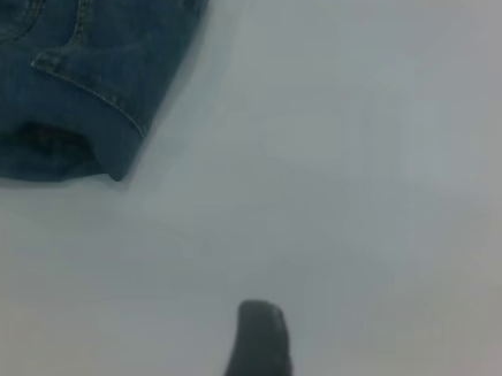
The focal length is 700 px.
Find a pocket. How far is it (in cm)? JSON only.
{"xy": [136, 20], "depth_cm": 52.3}
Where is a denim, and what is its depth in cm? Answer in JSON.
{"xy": [13, 43], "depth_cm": 51.5}
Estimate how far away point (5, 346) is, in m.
0.42
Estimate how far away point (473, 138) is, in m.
0.50
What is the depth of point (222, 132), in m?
0.51
